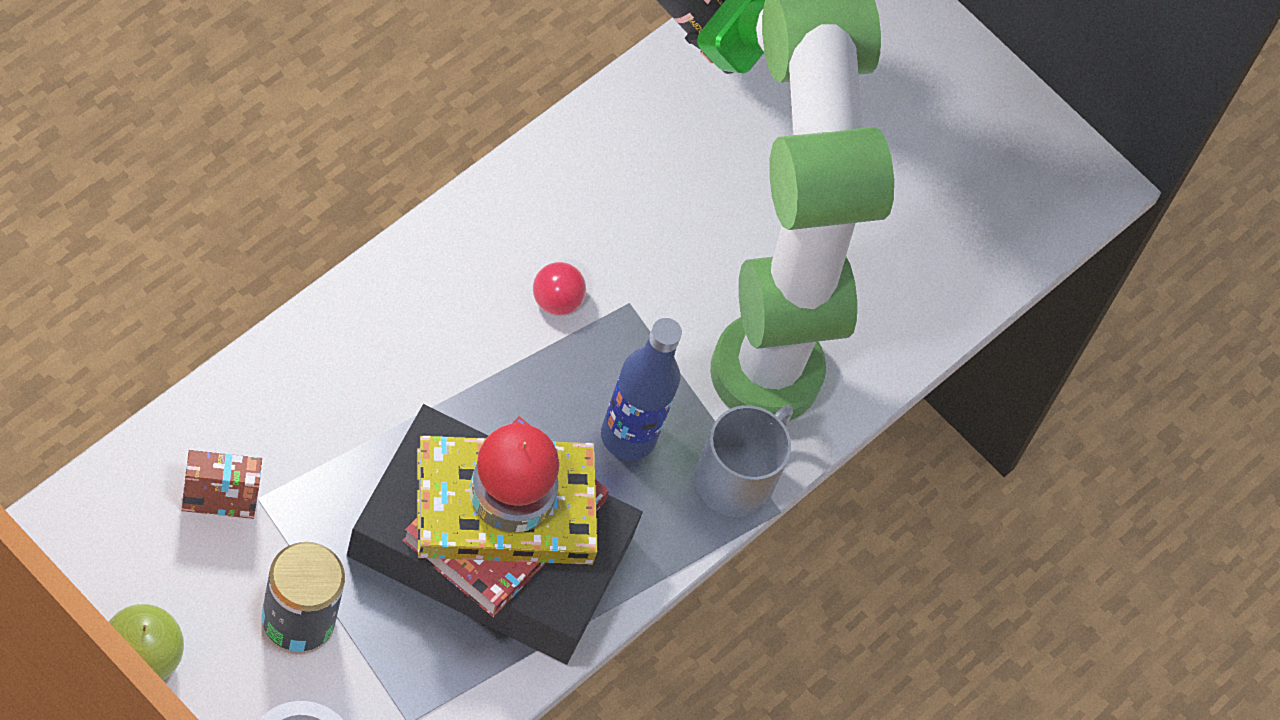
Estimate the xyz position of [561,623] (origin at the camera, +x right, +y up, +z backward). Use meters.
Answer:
(-0.078, -0.261, -3.580)

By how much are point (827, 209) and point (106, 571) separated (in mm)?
805

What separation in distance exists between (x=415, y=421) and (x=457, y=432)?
1.73 inches

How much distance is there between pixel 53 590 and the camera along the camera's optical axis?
116.97 inches

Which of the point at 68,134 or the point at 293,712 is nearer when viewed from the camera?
the point at 293,712

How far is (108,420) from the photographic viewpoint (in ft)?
14.675

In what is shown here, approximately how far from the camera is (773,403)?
3.774 metres

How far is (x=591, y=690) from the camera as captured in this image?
441.3 cm

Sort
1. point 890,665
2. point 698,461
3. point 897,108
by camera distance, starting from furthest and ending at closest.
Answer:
point 890,665 → point 897,108 → point 698,461

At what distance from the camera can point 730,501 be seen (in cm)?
371.1

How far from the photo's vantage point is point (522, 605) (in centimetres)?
358.2

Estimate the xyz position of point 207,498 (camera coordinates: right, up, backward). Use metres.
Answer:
(-0.433, -0.139, -3.614)

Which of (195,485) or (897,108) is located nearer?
(195,485)

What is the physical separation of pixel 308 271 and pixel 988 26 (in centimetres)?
101.4

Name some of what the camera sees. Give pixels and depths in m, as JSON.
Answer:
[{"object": "box", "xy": [221, 484], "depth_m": 3.584}, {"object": "book", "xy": [478, 539], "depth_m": 3.545}]

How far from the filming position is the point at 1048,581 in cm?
458.7

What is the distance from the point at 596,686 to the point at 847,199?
1.114m

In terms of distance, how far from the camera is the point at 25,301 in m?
4.530
